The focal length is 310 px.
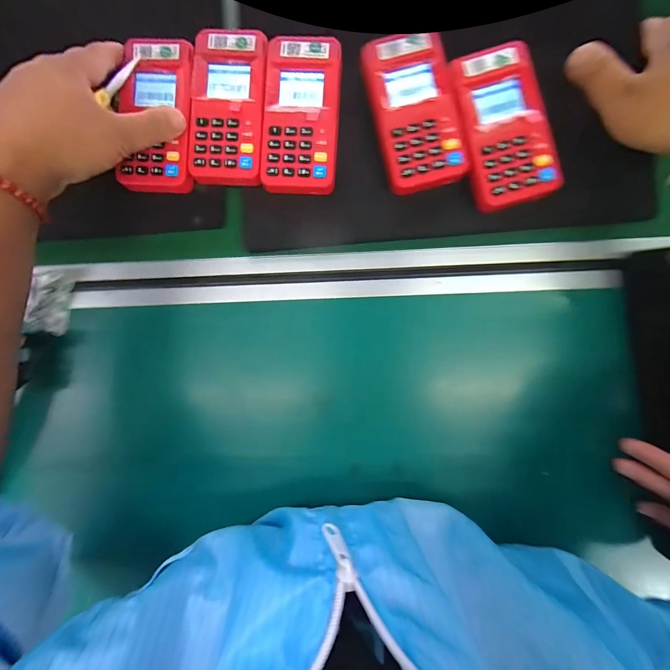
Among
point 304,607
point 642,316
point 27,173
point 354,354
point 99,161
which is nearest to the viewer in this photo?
point 304,607

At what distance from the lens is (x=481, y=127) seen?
24.2cm

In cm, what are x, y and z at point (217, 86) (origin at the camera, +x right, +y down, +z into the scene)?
(-9.7, -20.6, 25.5)

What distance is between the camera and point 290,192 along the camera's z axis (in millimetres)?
257

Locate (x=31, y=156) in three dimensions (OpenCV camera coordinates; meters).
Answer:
(-0.181, -0.106, 0.183)

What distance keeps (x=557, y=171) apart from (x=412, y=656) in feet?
1.03

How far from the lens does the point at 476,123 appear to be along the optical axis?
242mm

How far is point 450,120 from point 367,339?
0.34 meters

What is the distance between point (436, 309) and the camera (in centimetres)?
50.5

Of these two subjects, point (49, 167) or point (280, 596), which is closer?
point (280, 596)

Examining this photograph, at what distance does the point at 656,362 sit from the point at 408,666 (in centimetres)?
28.3

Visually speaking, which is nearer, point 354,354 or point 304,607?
point 304,607

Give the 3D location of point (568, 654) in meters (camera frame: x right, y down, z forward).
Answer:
(0.097, 0.133, 0.128)

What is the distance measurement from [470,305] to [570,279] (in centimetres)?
19.6

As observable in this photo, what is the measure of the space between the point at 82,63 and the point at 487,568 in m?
0.42

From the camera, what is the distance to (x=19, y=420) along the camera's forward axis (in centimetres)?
27.2

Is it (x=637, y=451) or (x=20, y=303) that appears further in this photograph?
(x=637, y=451)

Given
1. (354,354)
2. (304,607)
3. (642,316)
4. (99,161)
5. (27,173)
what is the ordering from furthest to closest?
(354,354) > (642,316) > (99,161) > (27,173) > (304,607)

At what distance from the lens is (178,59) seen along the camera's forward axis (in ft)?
0.83

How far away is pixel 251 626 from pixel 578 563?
202mm

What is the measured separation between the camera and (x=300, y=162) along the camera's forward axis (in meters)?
0.25

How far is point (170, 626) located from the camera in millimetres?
154

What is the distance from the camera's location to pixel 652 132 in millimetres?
209
